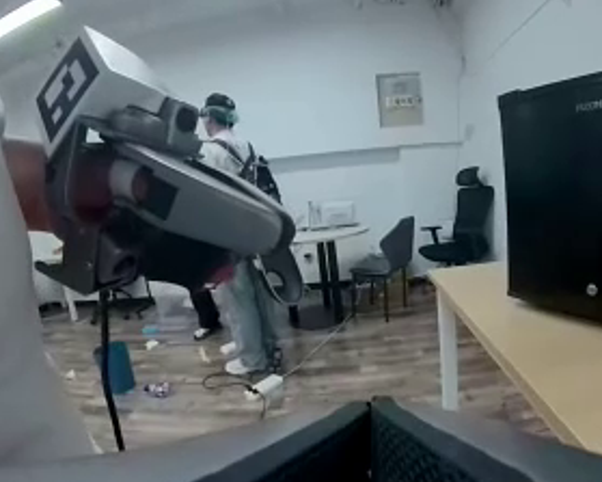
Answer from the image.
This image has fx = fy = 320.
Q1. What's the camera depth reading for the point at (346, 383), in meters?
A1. About 1.74 metres.

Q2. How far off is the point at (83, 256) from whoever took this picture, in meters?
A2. About 0.21 metres.

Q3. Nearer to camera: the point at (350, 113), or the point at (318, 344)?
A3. The point at (318, 344).

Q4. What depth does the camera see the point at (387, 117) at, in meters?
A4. About 3.10 metres.

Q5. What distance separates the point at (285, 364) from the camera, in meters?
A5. About 2.07 metres.

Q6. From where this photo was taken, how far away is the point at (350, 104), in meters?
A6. About 3.14 metres.

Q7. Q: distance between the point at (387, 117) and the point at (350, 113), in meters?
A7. About 0.38 metres.

